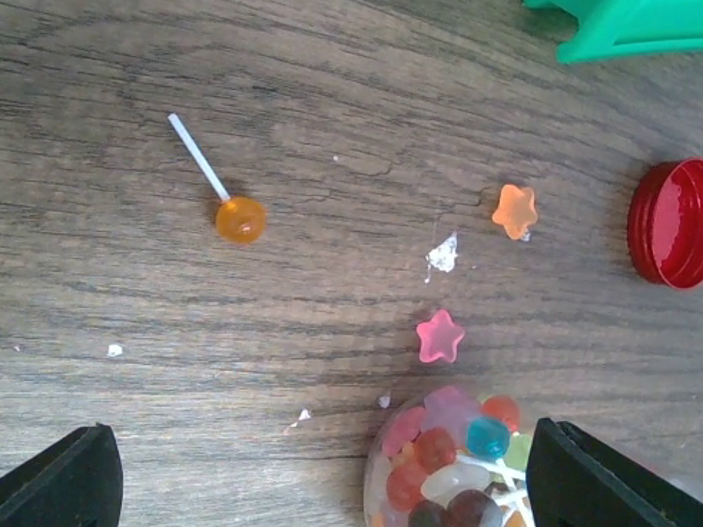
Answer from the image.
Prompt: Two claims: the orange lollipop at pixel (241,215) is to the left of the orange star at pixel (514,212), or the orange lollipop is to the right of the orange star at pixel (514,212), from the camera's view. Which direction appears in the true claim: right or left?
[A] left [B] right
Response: [A]

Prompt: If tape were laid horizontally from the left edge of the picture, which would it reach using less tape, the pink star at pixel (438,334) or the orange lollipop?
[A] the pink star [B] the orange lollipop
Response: [B]

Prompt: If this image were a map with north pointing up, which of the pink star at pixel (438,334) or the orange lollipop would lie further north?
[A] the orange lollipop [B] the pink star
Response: [A]

